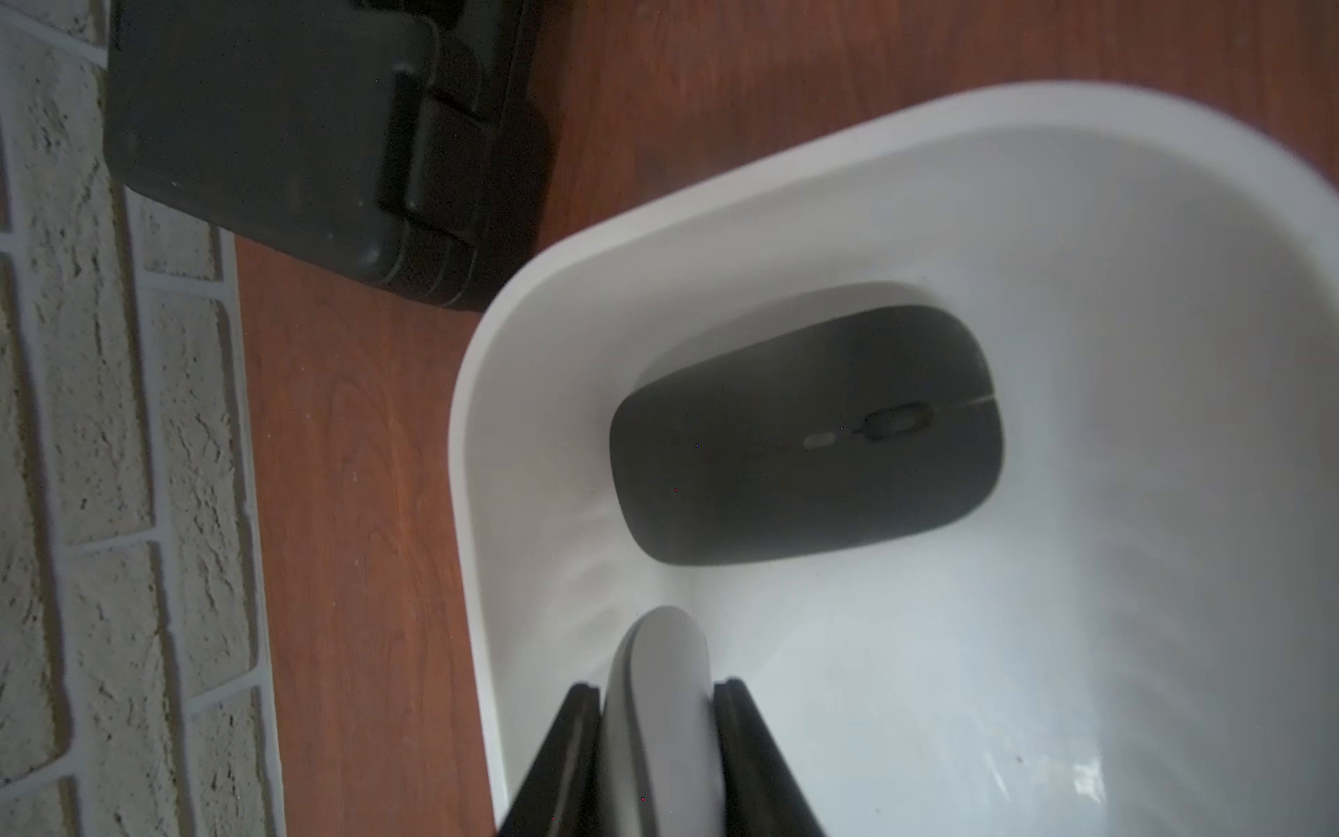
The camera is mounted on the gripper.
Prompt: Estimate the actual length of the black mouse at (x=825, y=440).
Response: 10.9 centimeters.

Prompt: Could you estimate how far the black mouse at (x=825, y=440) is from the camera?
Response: 12.6 centimeters.

